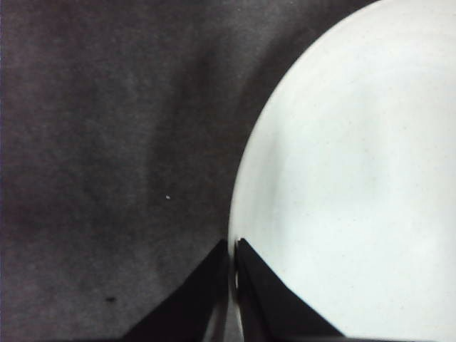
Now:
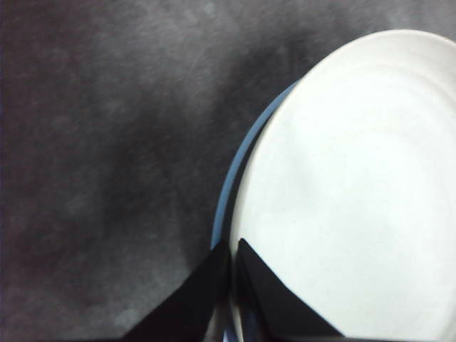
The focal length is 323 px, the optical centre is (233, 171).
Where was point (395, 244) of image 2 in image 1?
out of view
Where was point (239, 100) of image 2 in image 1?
out of view
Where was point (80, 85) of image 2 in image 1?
out of view
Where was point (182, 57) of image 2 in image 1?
out of view
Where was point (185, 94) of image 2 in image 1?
out of view
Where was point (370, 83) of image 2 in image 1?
out of view
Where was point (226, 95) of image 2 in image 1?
out of view
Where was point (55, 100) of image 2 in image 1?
out of view
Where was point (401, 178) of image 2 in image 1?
out of view
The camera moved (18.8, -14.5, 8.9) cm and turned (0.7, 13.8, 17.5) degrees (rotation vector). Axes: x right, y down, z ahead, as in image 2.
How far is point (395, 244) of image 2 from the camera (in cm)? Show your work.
In image 1: out of view, so can't triangulate
Depth by eye ≈ 18.8 cm
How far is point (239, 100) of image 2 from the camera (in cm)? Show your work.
In image 1: out of view, so can't triangulate
Depth by eye ≈ 16.8 cm
